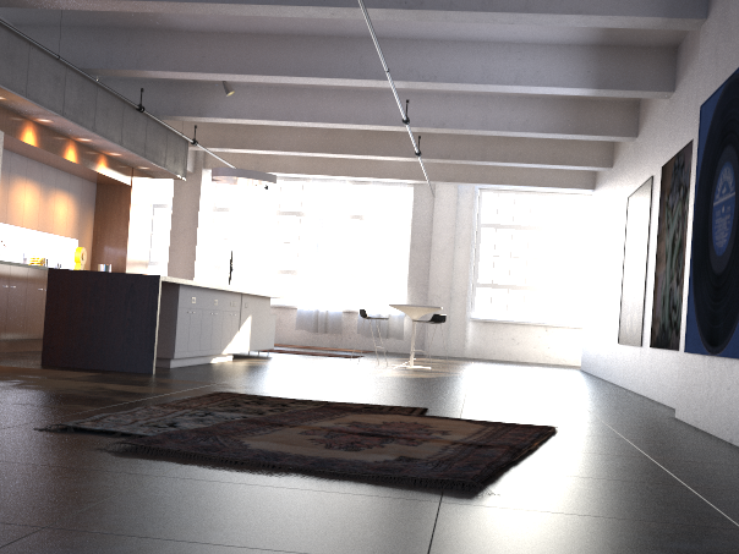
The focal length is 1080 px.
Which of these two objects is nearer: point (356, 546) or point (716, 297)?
point (356, 546)

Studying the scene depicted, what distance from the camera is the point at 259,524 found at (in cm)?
339

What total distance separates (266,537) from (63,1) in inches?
324

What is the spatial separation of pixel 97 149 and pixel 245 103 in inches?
93.7

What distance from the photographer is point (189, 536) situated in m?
3.12

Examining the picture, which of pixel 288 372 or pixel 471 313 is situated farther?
pixel 471 313

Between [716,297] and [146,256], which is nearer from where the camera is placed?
[716,297]

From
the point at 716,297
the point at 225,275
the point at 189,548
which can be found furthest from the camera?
the point at 225,275

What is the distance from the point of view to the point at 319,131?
1864 centimetres

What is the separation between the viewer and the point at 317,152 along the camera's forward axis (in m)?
18.6

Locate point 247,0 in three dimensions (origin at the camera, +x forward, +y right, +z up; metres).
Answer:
(9.92, -1.12, 2.52)

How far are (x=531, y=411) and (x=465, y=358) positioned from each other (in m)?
13.9

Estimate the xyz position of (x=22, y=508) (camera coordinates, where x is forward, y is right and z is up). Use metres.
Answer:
(3.35, -1.09, -0.72)

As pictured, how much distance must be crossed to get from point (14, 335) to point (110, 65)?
3435mm

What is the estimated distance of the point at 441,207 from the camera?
23.9 meters

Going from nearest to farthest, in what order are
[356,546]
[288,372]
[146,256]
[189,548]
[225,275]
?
1. [189,548]
2. [356,546]
3. [288,372]
4. [146,256]
5. [225,275]

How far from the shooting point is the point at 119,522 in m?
3.24

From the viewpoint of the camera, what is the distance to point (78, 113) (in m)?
12.7

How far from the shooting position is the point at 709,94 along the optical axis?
9.16 metres

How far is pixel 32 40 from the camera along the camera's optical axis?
1106 centimetres

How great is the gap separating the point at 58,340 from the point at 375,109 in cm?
670

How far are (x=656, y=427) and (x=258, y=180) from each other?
362 inches

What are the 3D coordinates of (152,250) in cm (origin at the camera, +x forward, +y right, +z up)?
(2473, -499, 62)
